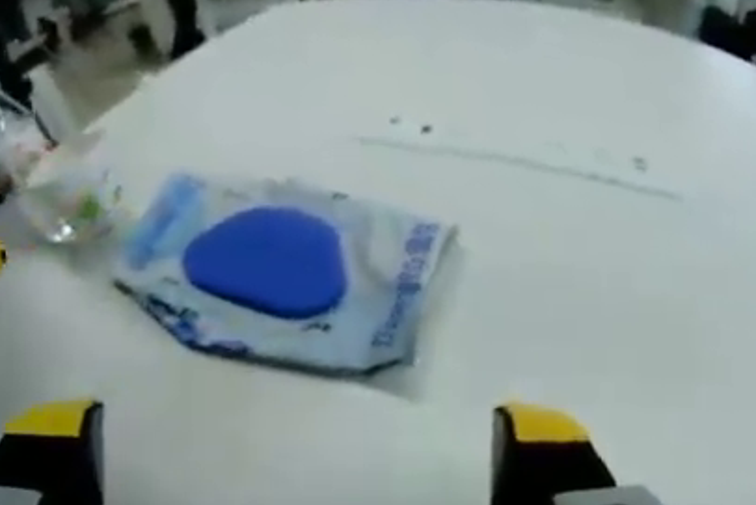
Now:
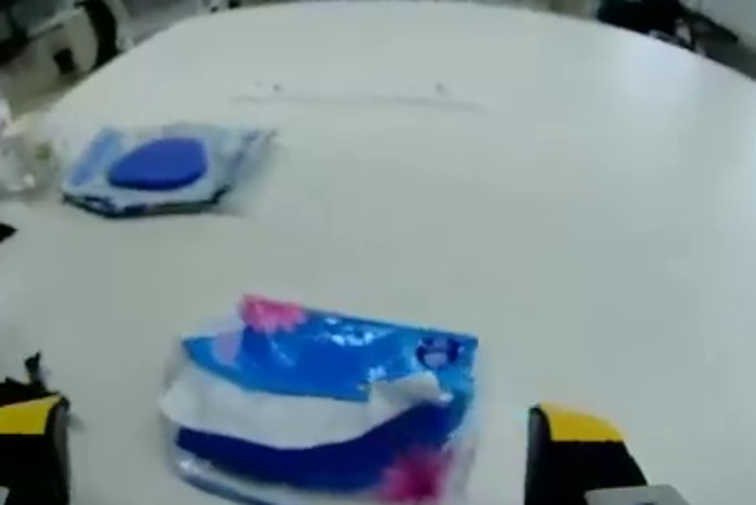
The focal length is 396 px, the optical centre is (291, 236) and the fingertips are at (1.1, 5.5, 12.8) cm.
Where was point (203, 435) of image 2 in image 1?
out of view
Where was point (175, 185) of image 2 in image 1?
[298, 315]
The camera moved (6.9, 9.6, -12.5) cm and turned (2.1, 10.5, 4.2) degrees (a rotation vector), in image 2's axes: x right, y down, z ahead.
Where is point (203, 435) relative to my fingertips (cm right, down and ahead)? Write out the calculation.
In image 1: out of view, so can't triangulate
Estimated depth ≈ 15.6 cm
Right of the camera ≈ -3.8 cm
Down from the camera ≈ 8.8 cm
Offset = (right, down, depth) - fingertips = (-3.8, 8.8, 15.6) - (1.1, 5.5, 12.8) = (-4.9, 3.3, 2.8) cm
Between the fingers? no
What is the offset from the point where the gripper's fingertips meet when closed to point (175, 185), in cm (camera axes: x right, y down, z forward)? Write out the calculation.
In image 1: (298, 315)
Lens distortion: small
Corrected for the turn = (298, 315) rotated by (-2.1, -10.5, -4.2) degrees = (231, 333)
Parallax in y = 333 - 185 = 148 px
Pixels from centre = 333 - 236 = 97 px
Depth = (focal length * move down - pixels from centre * move ahead) / parallax = (396 * 9.6 - 97 * (-12.5)) / 148 = (3801.6 - (-1212.5)) / 148 = 5014.1 / 148 = 33.9 cm
Right of the camera ≈ -10.2 cm
Down from the camera ≈ -4.5 cm
Offset = (right, down, depth) - fingertips = (-10.2, -4.5, 33.9) - (1.1, 5.5, 12.8) = (-11.3, -10.0, 21.1) cm
Between the fingers? no
